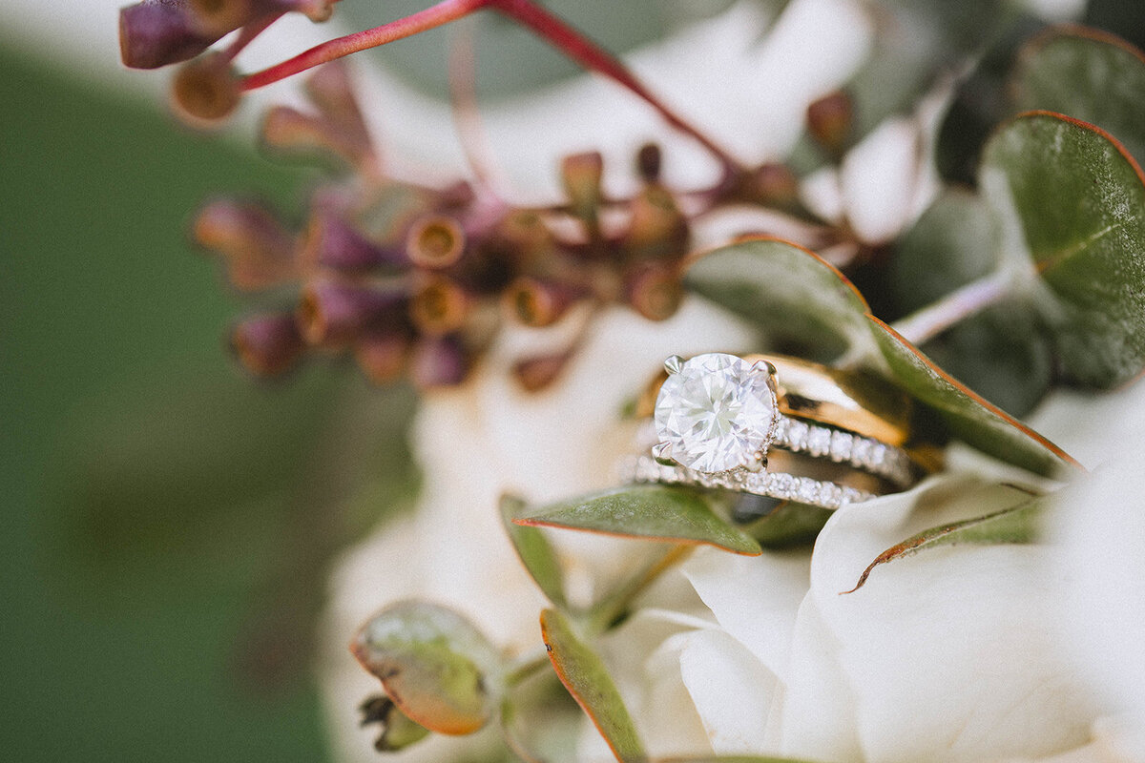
The purple seed pod located at (347, 310) measures 0.5 centimeters across.
Taking its longest dimension, the diamond wedding band located at (775, 430) measures about 1.9 centimeters.
The length of the ring shank located at (825, 398) is about 1.8 centimeters.
Physically, the purple seed pod located at (347, 310) is about 1.0 centimeters in length.
